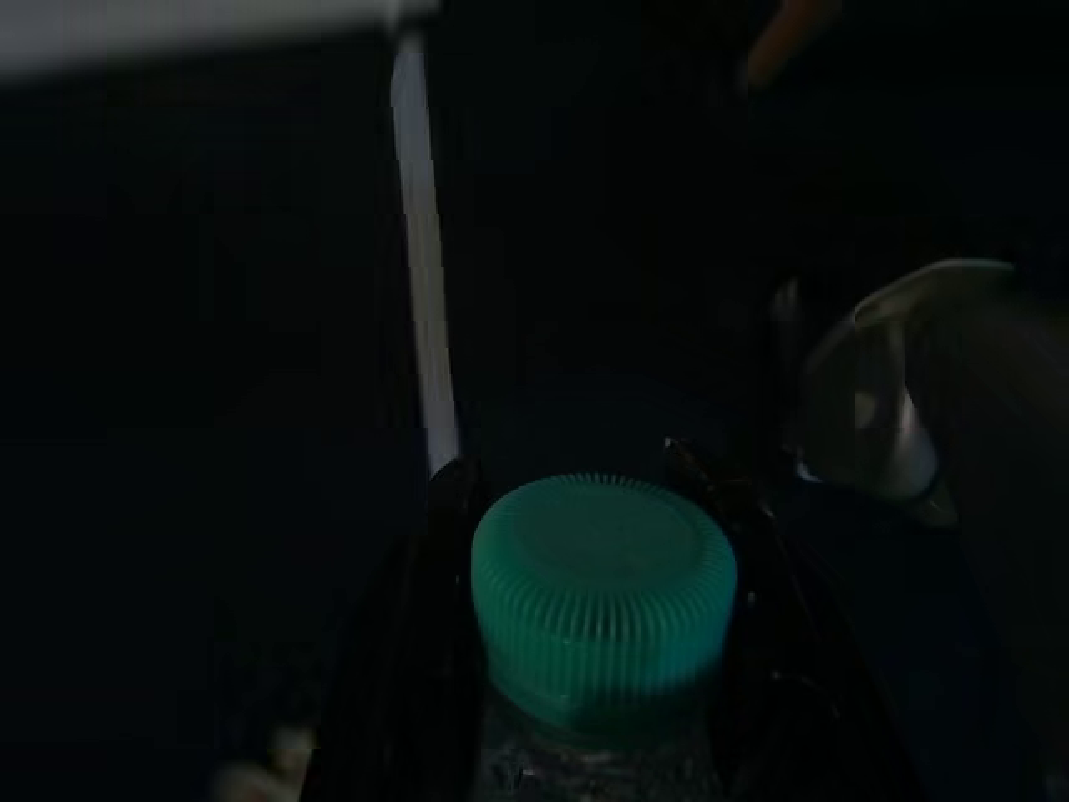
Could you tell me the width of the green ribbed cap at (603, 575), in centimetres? 2.5 centimetres.
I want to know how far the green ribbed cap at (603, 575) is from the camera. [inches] 2.6 inches.
